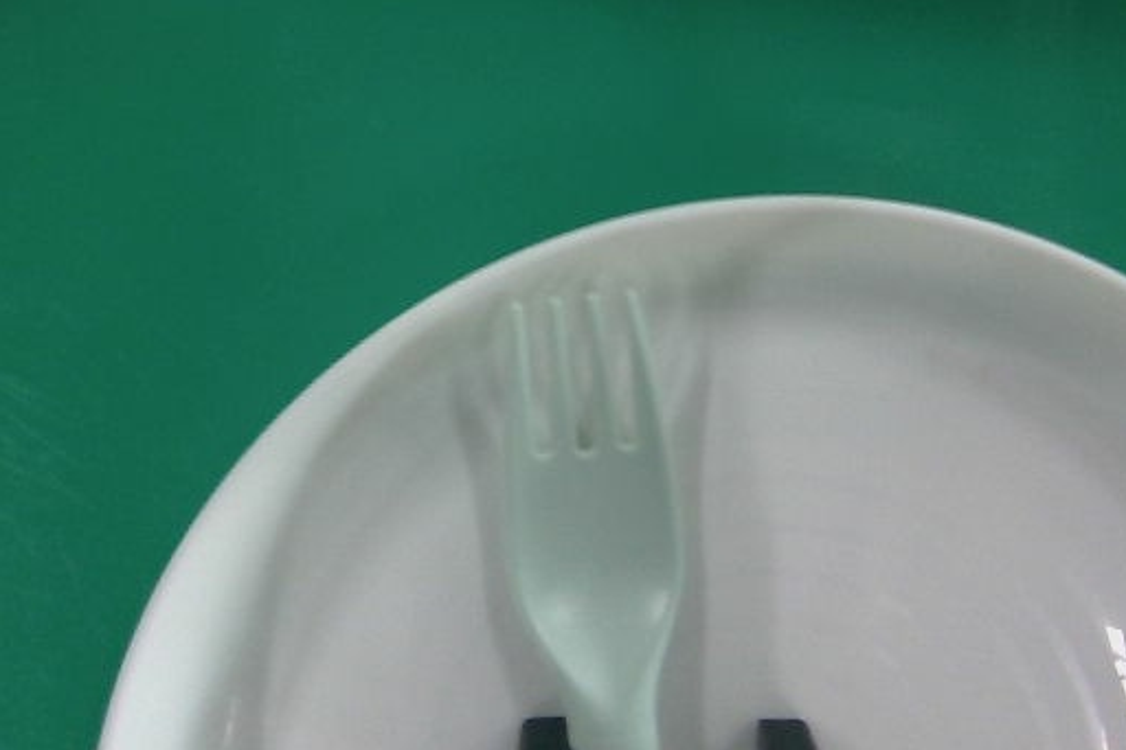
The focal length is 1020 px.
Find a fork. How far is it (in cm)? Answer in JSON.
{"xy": [595, 553], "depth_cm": 14.8}
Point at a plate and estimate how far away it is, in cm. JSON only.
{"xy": [991, 487], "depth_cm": 15.0}
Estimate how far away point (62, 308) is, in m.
0.154
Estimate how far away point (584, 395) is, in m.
0.146
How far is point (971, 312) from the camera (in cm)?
14.4
